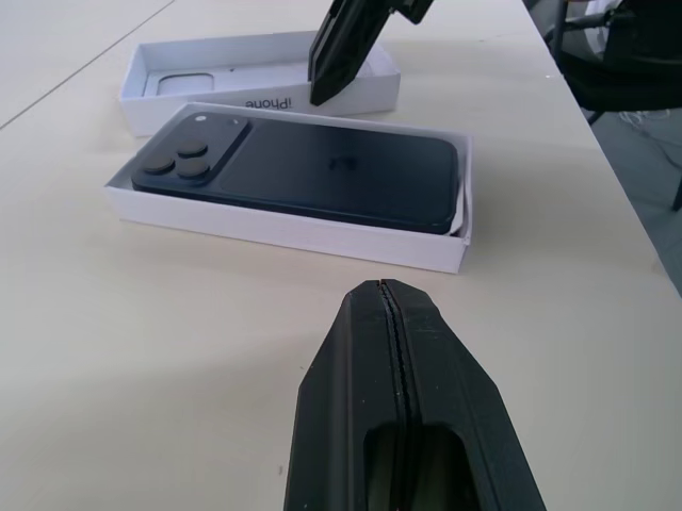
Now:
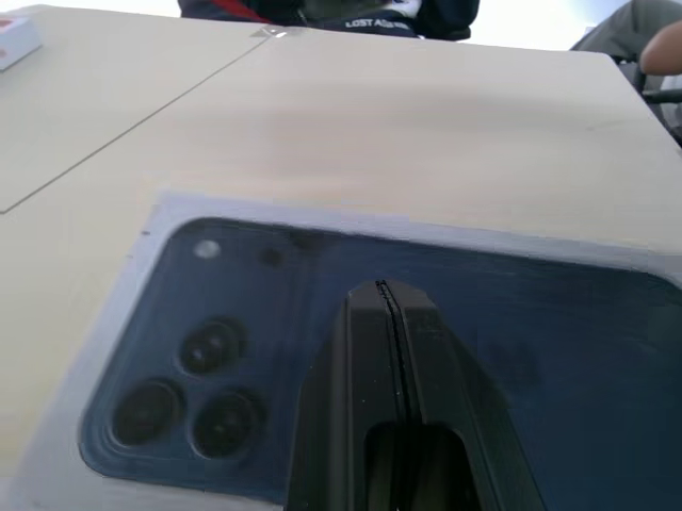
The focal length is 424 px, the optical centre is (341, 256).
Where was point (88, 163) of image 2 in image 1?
[50, 98]
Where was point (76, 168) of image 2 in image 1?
[40, 102]
